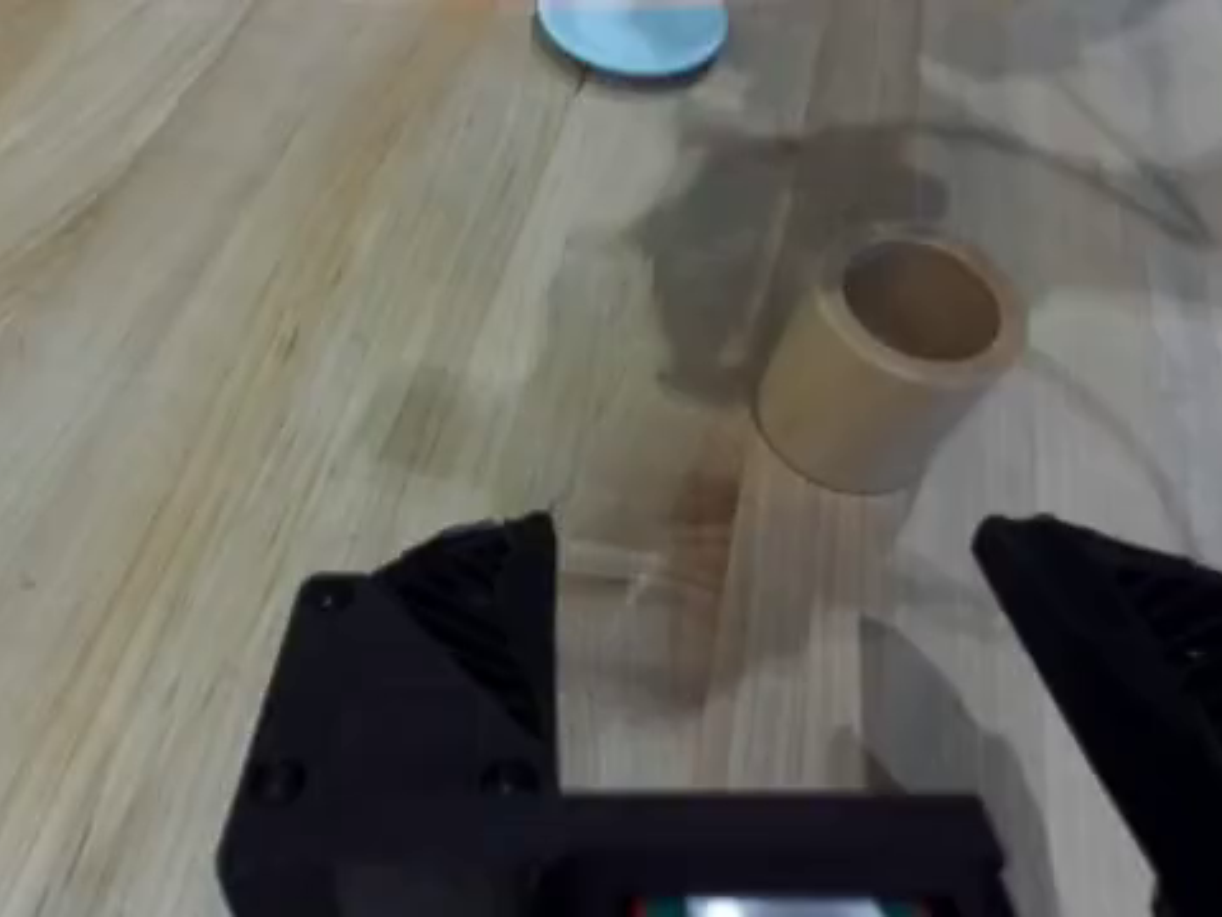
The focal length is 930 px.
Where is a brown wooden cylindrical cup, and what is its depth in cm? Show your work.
Pixel: (856, 421)
Edge pixels: (797, 467), (972, 251)
Apparent size = √((972 − 797)² + (467 − 251)²) = 278 px
Physical size ≈ 7.8 cm
Depth = focal length × physical size ÷ apparent size = 930 × 7.8 ÷ 278 = 26.1 cm
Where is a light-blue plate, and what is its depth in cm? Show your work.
Pixel: (647, 39)
Edge pixels: (553, 39), (724, 39)
Apparent size = 724 − 553 = 171 px
Physical size ≈ 7.1 cm
Depth = focal length × physical size ÷ apparent size = 930 × 7.1 ÷ 171 = 38.6 cm
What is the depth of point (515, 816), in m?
0.100
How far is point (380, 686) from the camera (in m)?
0.124
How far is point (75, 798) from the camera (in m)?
0.218
